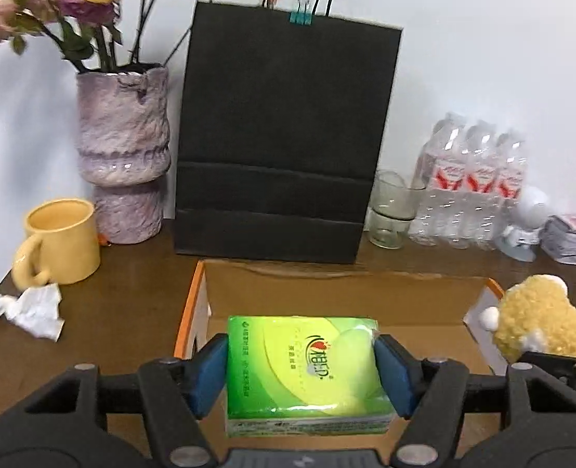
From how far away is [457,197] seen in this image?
595 mm

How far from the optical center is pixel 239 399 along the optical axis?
4.94 inches

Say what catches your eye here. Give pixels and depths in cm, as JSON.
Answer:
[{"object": "brown table", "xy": [99, 331], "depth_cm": 36.8}, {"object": "crumpled tissue", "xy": [24, 310], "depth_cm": 34.8}, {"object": "box", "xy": [349, 284], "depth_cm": 40.3}, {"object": "green tissue pack", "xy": [307, 367], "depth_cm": 13.3}, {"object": "black bag", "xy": [286, 133], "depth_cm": 46.9}, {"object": "yellow mug", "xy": [57, 243], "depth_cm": 39.7}]

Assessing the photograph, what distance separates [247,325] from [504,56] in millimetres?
637

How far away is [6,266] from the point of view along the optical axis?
2.112ft

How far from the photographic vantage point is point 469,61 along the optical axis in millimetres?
537

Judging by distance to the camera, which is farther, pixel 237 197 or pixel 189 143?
pixel 237 197

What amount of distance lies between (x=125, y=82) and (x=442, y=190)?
48.5 centimetres

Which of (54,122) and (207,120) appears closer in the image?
(207,120)

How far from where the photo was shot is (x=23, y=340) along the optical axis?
0.332 metres

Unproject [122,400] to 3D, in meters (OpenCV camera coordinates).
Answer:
(-0.044, 0.043, 0.088)

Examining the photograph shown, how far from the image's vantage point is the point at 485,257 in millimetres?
625

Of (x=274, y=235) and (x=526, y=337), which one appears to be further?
(x=274, y=235)

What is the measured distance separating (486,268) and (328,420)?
0.567 m

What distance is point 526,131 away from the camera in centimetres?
59.7

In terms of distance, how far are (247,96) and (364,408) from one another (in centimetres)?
39.9

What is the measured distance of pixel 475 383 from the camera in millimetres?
92

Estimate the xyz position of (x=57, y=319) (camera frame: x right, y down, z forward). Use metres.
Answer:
(-0.250, 0.090, 0.361)
